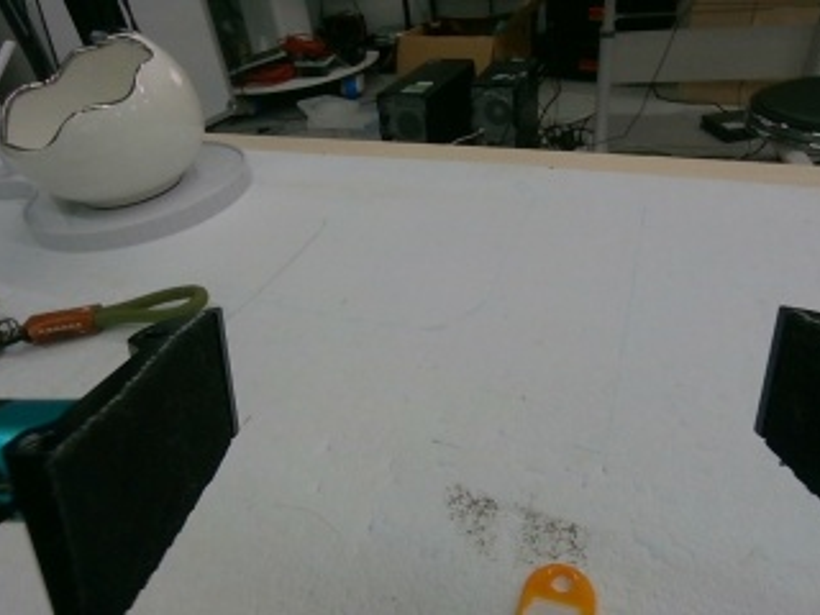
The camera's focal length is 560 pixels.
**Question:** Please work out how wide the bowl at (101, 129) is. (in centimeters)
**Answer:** roughly 12.3 centimeters

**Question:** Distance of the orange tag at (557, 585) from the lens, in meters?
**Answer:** roughly 0.171 meters

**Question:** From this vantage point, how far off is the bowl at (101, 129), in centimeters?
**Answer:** roughly 34.9 centimeters

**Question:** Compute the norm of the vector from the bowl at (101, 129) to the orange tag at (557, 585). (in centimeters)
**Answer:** roughly 36.4 centimeters

